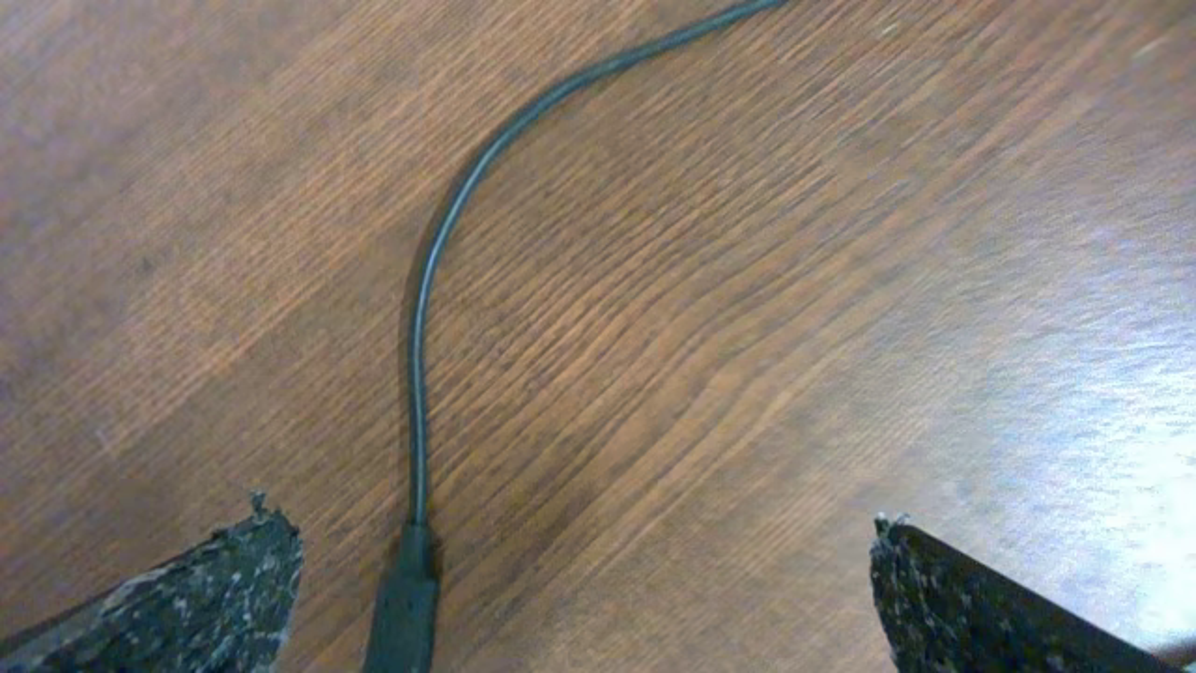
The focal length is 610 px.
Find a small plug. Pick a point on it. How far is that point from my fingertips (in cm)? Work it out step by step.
Where the fingertips would meet: at (593, 552), depth: about 9.5 cm
Small plug: at (404, 608), depth: about 14.5 cm
Ahead = object depth - fingertip depth = 14.5 - 9.5 = 5.0 cm
Right of the fingertips: about -4.6 cm
Down from the fingertips: about 3.1 cm
Distance = sqrt(ahead^2 + right^2 + down^2) = sqrt(5.0^2 + (-4.6)^2 + 3.1^2) = 7.5 cm
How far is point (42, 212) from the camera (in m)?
0.18
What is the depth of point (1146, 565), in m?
0.14
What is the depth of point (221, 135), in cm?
17.6
